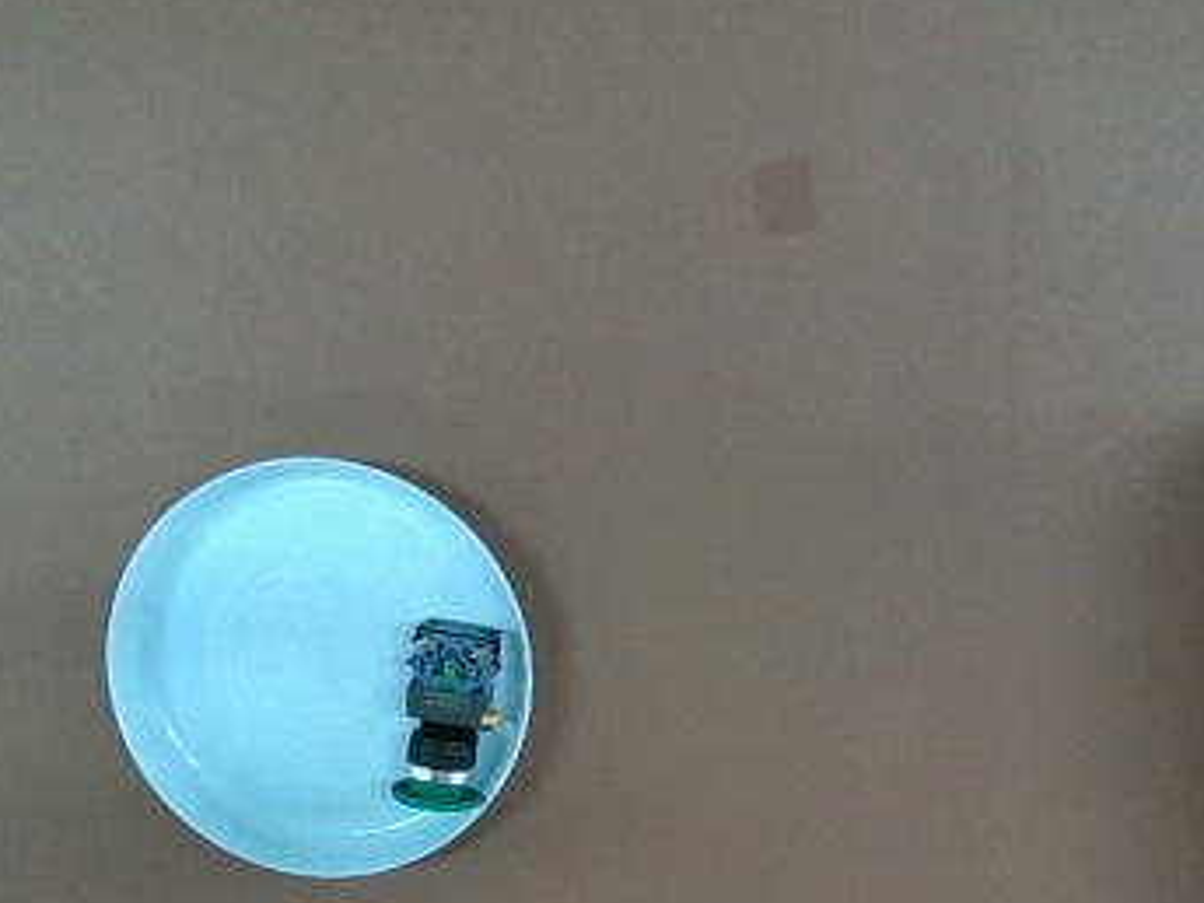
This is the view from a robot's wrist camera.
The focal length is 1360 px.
the blue plate located at (271, 603) width:
18 cm
the blue plate located at (271, 603) z distance from camera:
59 cm
